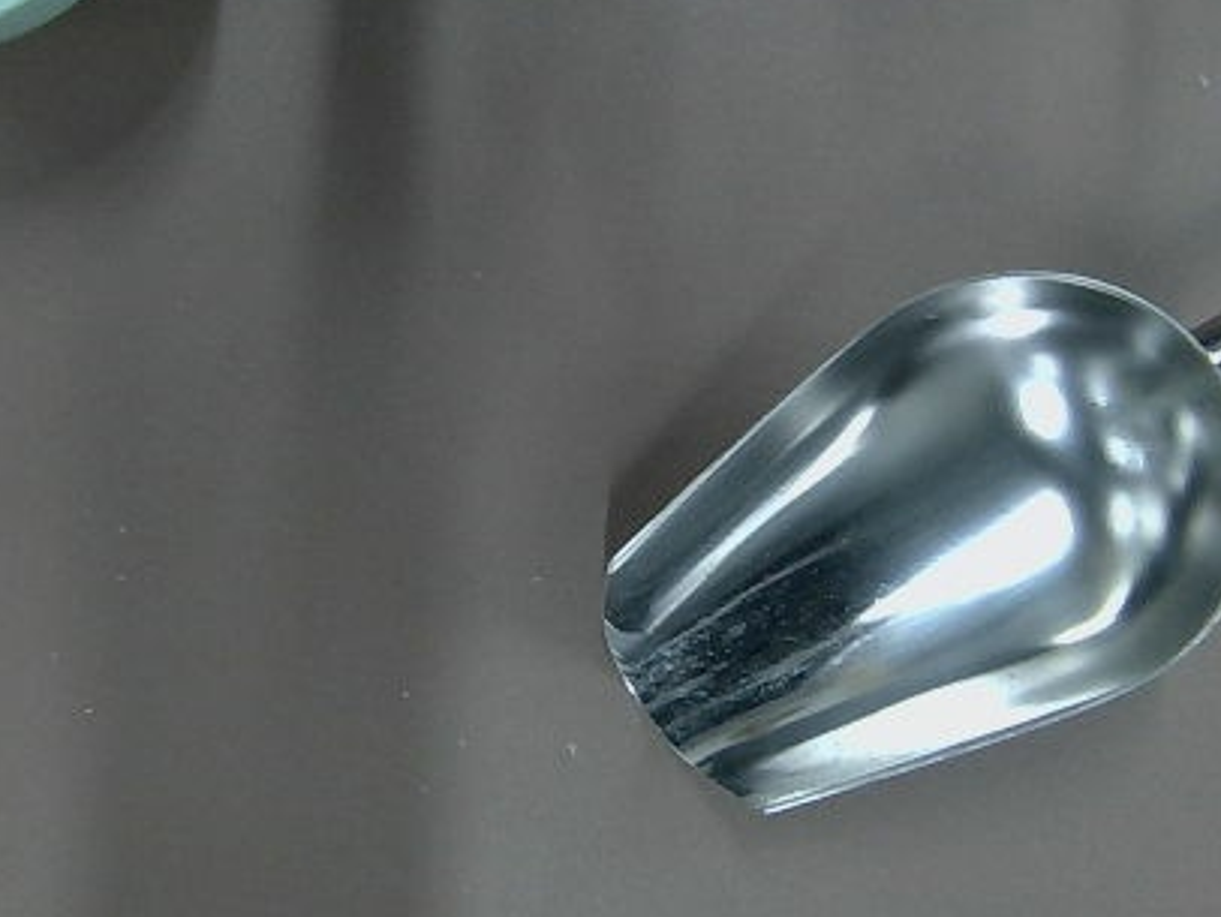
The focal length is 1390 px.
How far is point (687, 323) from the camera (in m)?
0.344
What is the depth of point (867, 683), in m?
0.324
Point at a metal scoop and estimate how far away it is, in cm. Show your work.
Position in the image: (990, 521)
Endpoints: (989, 278), (1137, 684)
Size in pixels = √((1137 - 989)² + (684 - 278)²) = 432 px
Real size ≈ 9.4 cm
Distance from the camera = focal length · real size / size in pixels = 1390 · 9.4 / 432 = 30.2 cm
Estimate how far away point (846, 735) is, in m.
0.325
